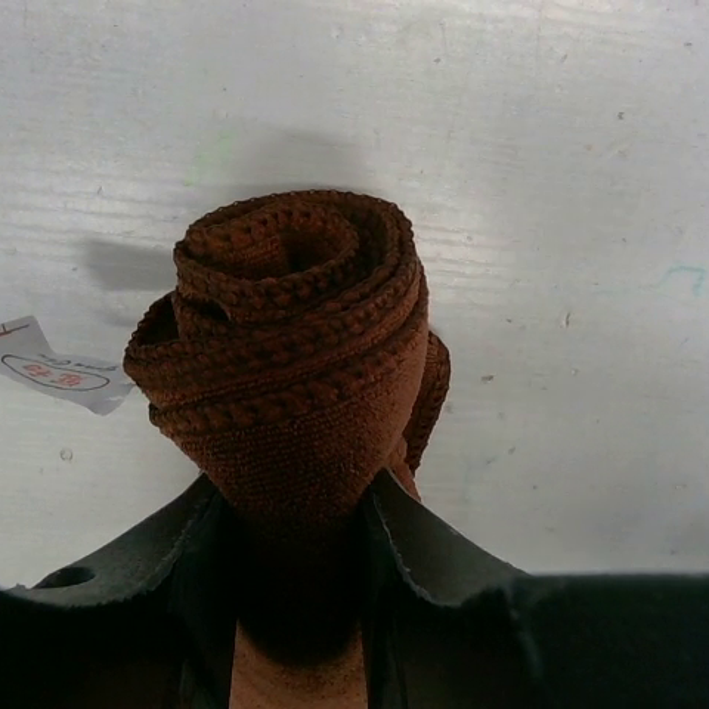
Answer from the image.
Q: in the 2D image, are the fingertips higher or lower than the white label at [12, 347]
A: lower
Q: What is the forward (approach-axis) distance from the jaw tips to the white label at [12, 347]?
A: 30 millimeters
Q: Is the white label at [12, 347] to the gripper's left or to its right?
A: left
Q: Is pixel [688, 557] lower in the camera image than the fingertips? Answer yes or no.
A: yes
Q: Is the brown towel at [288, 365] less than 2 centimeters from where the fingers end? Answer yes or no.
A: no
